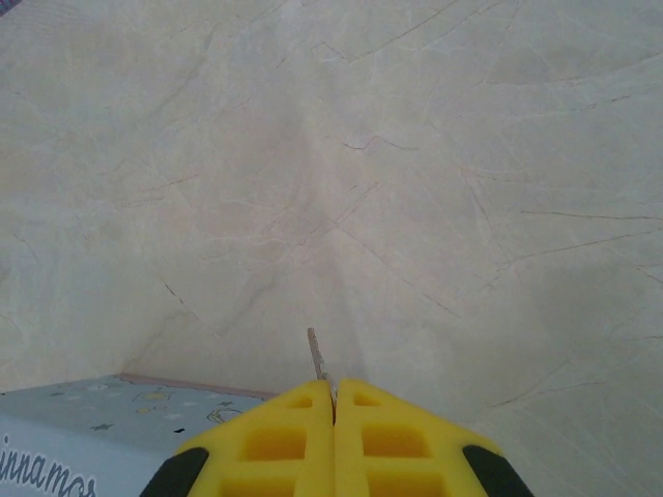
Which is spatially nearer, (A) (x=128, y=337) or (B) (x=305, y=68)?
(B) (x=305, y=68)

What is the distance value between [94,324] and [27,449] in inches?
5.27

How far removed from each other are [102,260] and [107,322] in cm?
3.9

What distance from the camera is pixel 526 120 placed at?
0.133 meters

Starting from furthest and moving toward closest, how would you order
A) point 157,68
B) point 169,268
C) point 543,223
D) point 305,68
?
point 157,68
point 169,268
point 305,68
point 543,223

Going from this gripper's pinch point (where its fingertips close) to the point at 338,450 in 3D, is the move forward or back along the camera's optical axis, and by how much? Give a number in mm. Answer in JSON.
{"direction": "back", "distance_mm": 30}

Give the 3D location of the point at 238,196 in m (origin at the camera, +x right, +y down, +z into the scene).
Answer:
(-0.042, -0.026, 0.195)

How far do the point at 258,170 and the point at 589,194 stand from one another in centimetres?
13.3

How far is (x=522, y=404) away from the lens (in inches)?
4.92

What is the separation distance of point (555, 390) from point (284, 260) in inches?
4.34

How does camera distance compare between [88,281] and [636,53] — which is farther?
[88,281]

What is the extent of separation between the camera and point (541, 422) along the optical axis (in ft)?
0.400

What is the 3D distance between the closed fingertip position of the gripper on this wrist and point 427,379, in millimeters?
59

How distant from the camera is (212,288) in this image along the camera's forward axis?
19.7cm

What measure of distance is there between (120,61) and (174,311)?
17.3 cm

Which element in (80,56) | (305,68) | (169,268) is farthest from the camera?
(80,56)

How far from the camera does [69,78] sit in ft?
0.971

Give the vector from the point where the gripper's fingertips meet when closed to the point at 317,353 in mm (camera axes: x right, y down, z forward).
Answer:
(-5, 6, 70)

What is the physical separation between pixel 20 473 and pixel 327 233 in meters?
0.126

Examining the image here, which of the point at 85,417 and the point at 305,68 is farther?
the point at 305,68

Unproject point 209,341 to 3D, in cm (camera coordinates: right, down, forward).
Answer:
(-5.6, 4.4, 19.5)

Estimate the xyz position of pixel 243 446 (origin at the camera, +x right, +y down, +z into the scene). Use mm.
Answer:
(-14, 33, 67)

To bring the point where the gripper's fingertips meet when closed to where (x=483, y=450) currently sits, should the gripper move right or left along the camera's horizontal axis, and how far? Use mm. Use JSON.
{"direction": "right", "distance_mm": 22}

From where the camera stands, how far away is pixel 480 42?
0.472 ft

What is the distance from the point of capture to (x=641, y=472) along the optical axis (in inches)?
4.29

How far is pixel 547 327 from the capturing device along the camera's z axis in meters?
0.124

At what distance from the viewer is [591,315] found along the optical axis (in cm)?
11.8
